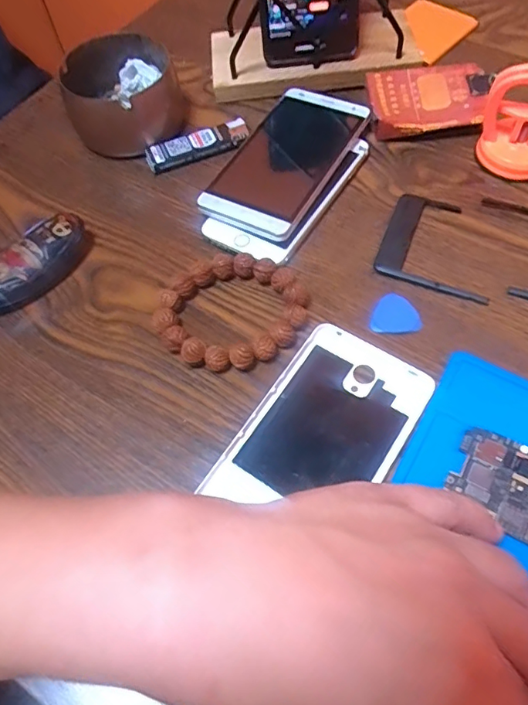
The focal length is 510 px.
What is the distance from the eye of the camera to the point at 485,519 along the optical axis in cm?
22.6

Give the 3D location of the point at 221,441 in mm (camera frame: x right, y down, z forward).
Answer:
(-23, 49, 283)

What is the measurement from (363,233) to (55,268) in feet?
0.680

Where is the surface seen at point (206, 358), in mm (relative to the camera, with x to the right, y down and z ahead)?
(-33, 3, 296)

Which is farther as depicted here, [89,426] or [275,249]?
[275,249]

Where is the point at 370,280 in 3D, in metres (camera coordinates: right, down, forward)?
(0.069, -0.047, 0.334)

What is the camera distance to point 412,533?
18.8 cm

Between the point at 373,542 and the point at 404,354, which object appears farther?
the point at 404,354

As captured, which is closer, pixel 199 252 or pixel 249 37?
pixel 199 252

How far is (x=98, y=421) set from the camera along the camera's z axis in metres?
0.294

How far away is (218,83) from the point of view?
41.8cm

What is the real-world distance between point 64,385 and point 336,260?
19.0cm

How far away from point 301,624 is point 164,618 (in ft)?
0.134

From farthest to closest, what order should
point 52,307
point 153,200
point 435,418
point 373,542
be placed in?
point 153,200, point 52,307, point 435,418, point 373,542

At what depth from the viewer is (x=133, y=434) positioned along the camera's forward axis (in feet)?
0.949

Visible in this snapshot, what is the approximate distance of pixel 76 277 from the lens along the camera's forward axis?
346mm

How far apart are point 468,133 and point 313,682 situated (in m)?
0.377

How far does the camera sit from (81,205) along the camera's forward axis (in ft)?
1.238

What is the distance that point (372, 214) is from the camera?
1.181ft

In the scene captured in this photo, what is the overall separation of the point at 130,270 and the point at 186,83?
8.09 inches

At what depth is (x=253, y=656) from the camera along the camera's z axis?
150 mm

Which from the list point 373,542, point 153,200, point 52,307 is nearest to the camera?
point 373,542

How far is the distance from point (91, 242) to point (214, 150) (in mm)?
121
